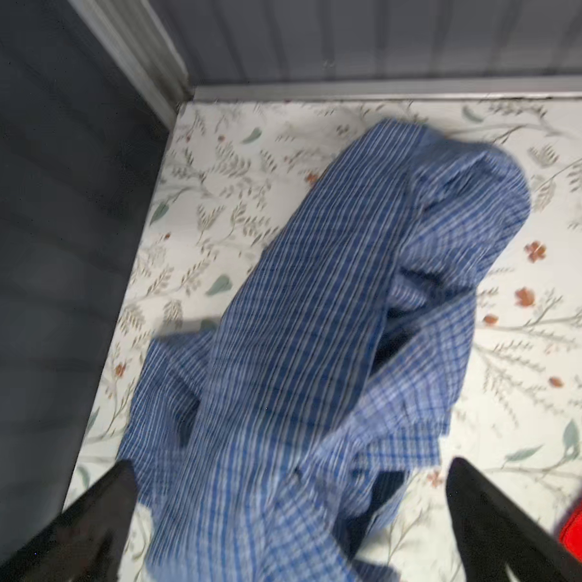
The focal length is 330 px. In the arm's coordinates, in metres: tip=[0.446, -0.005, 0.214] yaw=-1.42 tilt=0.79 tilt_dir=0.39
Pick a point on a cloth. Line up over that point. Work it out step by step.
Cloth: at (294, 405)
Going straight down, the gripper lands at: (316, 449)
Error right in the image ≈ -0.011 m
Error up in the image ≈ 0.018 m
Image right, in the arm's axes = (cos(yaw), sin(yaw)) = (cos(-1.42), sin(-1.42)) = (0.150, -0.989)
Image up, in the arm's axes = (-sin(yaw), cos(yaw)) = (0.989, 0.150)
Move = error right × image right + error up × image up = -0.011 × (0.150, -0.989) + 0.018 × (0.989, 0.150) = (0.016, 0.014) m
Goal = tip + move = (0.446, -0.005) + (0.016, 0.014) = (0.462, 0.009) m
Length of the move = √(0.016² + 0.014²) = 0.021 m
Already lined up (within 0.02 m)? 0.021 ≥ 0.02, so no
